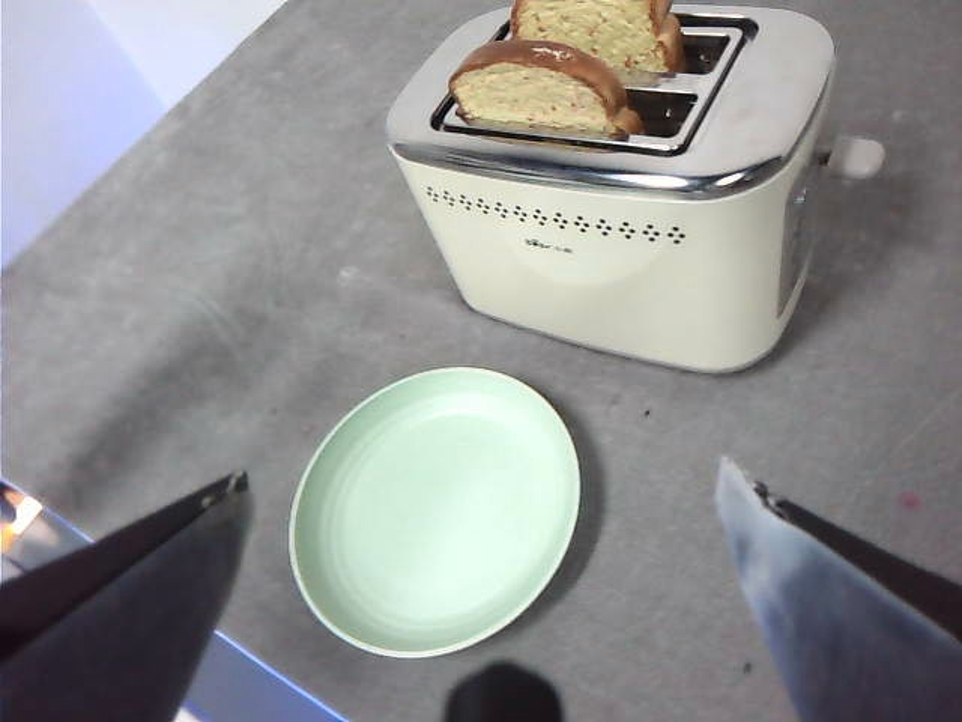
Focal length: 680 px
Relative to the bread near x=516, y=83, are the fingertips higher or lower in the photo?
lower
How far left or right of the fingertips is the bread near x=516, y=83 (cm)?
right 1.3cm
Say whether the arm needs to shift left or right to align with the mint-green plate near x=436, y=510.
left
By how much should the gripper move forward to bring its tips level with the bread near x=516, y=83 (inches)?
~11.1in
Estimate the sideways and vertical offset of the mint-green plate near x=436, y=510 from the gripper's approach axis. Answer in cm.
left 3.8cm; down 19.0cm
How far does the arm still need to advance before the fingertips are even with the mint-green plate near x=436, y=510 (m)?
~0.276m
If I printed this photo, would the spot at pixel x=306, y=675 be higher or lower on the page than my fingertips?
lower
